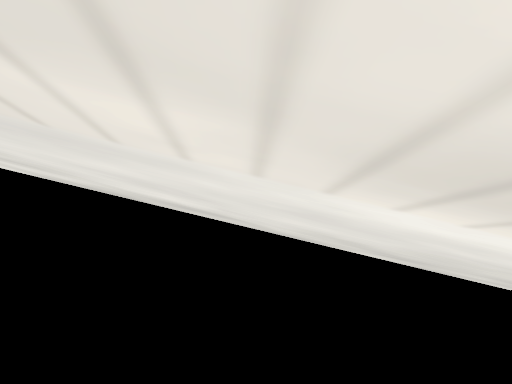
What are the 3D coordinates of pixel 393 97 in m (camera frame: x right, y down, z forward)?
(0.104, -0.072, 0.207)

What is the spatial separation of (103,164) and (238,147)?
58.3 centimetres

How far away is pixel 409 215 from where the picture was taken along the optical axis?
54.5cm

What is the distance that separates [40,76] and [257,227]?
151.2cm

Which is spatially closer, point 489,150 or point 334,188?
point 489,150

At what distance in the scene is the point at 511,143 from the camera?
0.229 metres

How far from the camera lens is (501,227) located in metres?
0.477

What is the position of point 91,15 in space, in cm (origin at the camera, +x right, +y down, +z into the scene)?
(-11.8, -12.7, 19.6)

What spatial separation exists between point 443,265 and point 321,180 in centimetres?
128.0

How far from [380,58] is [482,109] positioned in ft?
0.299

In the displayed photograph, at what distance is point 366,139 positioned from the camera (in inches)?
11.06

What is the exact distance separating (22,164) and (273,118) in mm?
1569

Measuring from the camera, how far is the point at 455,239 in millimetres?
669

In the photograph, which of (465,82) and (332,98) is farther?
(332,98)

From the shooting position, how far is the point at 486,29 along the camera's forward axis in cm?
13.9

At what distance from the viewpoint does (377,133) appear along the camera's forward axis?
264mm

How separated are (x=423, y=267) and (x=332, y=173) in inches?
69.79

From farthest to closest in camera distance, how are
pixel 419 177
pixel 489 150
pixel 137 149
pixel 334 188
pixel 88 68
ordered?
pixel 137 149
pixel 334 188
pixel 419 177
pixel 88 68
pixel 489 150

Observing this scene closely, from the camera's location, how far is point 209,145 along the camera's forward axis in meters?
0.413

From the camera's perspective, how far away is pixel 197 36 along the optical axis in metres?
0.192

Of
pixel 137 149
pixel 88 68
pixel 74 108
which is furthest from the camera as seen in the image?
pixel 137 149

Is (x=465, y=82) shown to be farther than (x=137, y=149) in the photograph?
No

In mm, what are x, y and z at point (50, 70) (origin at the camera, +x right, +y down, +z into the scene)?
(-222, -131, 295)
